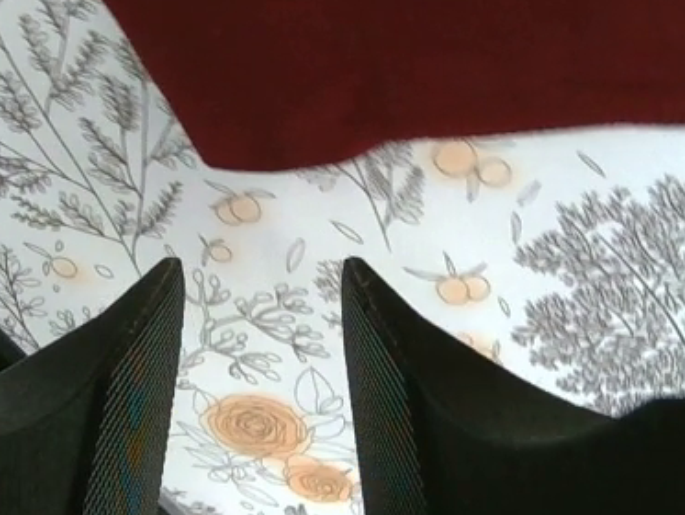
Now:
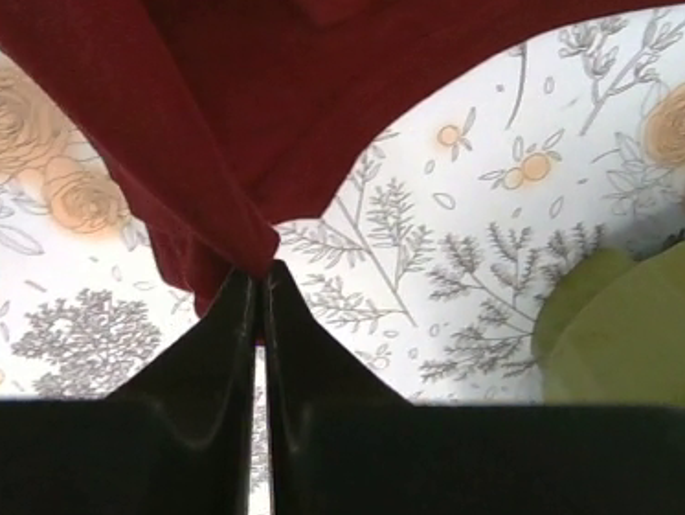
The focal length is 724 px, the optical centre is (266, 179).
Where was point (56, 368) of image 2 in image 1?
[569, 290]
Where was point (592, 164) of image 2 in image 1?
out of view
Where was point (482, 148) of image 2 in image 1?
out of view
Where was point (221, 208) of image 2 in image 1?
moved
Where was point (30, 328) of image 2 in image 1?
[556, 227]
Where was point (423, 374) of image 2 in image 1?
out of view
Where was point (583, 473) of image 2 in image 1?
on the gripper
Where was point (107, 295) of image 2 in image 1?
out of view
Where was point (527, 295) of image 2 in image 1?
out of view
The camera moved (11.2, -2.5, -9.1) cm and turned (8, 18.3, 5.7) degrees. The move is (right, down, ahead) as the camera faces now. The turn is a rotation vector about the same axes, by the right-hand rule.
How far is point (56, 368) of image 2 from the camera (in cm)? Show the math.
In image 1: (569, 290)
Lens distortion: small
Corrected for the turn = (569, 290) rotated by (-8, -18.3, -5.7) degrees = (340, 366)
Shift in x = 340 - 56 = 284 px
Pixels from centre = 340 - 266 = 74 px
Depth = (focal length * move right - pixels from centre * move ahead) / shift = (724 * 11.2 - 74 * (-9.1)) / 284 = (8108.8 - (-673.4)) / 284 = 8782.2 / 284 = 30.9 cm
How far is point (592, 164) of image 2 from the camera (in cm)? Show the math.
In image 1: out of view, so can't triangulate
Estimated depth ~ 29.4 cm
